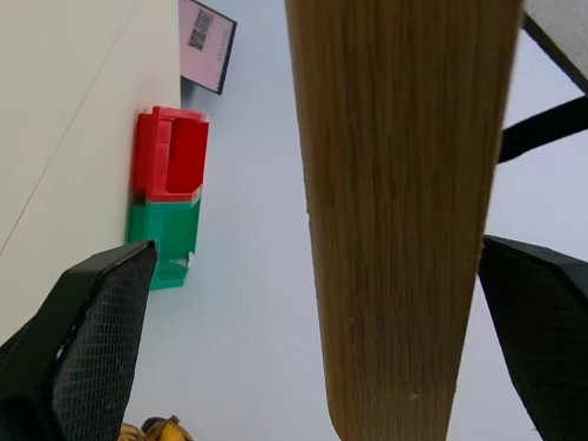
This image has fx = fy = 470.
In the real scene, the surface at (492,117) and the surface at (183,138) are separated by 24.6 inches, point to point.
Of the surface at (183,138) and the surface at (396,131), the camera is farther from the surface at (183,138).
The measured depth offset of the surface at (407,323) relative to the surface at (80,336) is 0.9 inches.
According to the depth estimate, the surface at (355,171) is 2.7 inches from the camera.
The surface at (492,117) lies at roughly 2.5 inches from the camera.
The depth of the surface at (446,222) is 2.9 inches.
